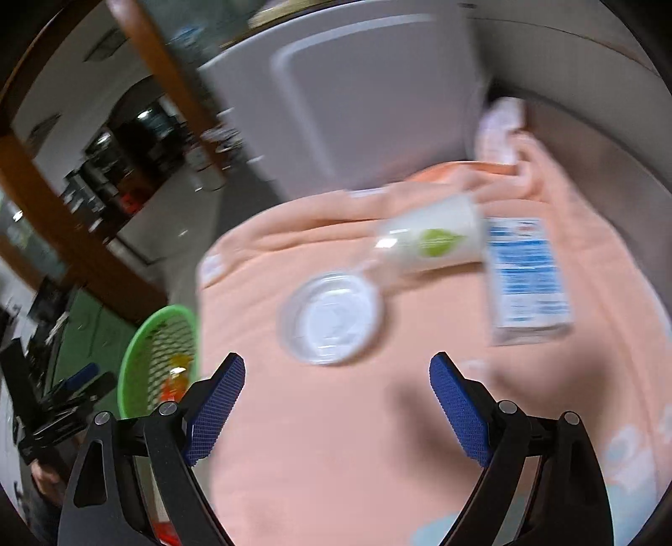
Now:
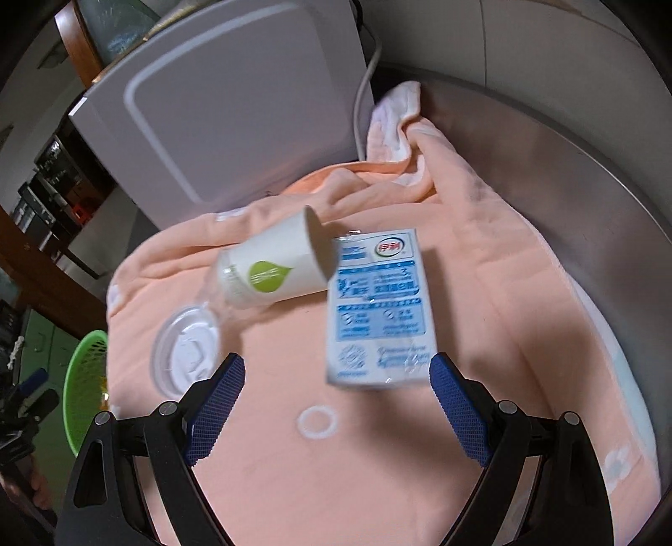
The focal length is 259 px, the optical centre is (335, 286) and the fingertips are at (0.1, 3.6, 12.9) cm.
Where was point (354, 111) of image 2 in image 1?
[467, 118]
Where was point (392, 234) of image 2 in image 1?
[525, 220]
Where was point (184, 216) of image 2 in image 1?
[315, 189]
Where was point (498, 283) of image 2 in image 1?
[592, 266]
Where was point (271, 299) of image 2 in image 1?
[432, 264]
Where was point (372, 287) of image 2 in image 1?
[522, 257]
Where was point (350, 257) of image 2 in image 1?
[498, 234]
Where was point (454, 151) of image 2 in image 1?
[556, 161]
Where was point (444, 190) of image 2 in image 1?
[550, 191]
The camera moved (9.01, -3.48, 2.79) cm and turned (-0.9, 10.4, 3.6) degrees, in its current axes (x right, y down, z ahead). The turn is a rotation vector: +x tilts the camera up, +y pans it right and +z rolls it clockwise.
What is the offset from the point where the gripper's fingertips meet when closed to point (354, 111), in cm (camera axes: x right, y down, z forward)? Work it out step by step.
Same point in image 1: (467, 118)
Lens distortion: too large to triangulate
Depth by eye: about 23.8 cm
Right of the camera: about 2.1 cm
Down from the camera: about -19.3 cm
Offset = (right, down, depth) - fingertips = (2.1, -19.3, 23.8) - (0.1, 3.6, 12.9) = (2.0, -22.9, 10.9) cm
Between the fingers? no
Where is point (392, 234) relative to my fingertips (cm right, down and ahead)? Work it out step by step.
Same point in image 1: (525, 220)
Lens distortion: too large to triangulate
Depth by eye: about 17.9 cm
Right of the camera = (x - centre x) * depth / focal length = (392 - 335) * 17.9 / 259 = 3.9 cm
Down from the camera = (y - centre y) * depth / focal length = (234 - 286) * 17.9 / 259 = -3.6 cm
Offset = (right, down, depth) - fingertips = (3.9, -3.6, 17.9) - (0.1, 3.6, 12.9) = (3.8, -7.2, 5.0) cm
Between the fingers? no
